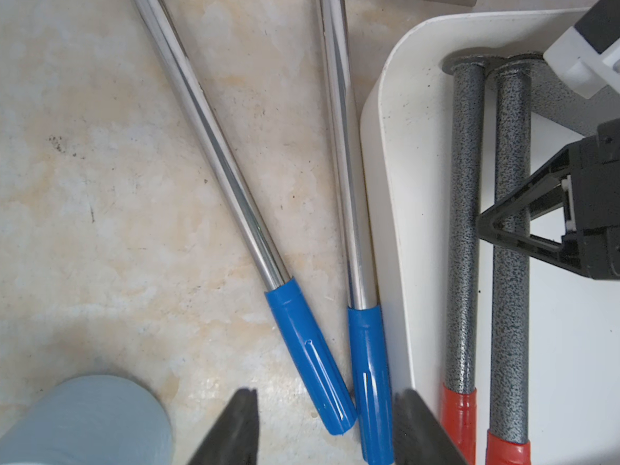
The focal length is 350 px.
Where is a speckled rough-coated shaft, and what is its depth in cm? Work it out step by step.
Location: (470, 70)
Edge pixels: (455, 391), (468, 58)
Size in pixels = sqrt((468 - 455)**2 + (391 - 58)**2) = 333 px
Actual size ~ 21.8 cm
Distance = focal length * actual size / size in pixels = 350 * 21.8 / 333 = 22.9 cm
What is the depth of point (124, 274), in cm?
25.6
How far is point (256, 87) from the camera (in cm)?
27.3
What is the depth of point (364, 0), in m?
0.287
